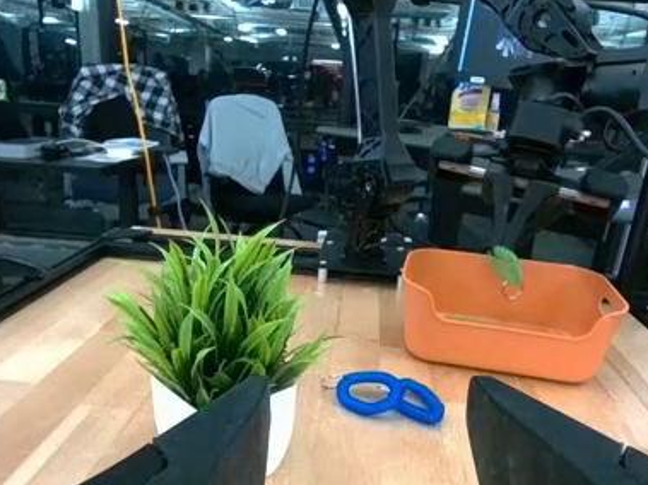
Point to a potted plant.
(219, 327)
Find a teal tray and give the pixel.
I don't see any teal tray in this image.
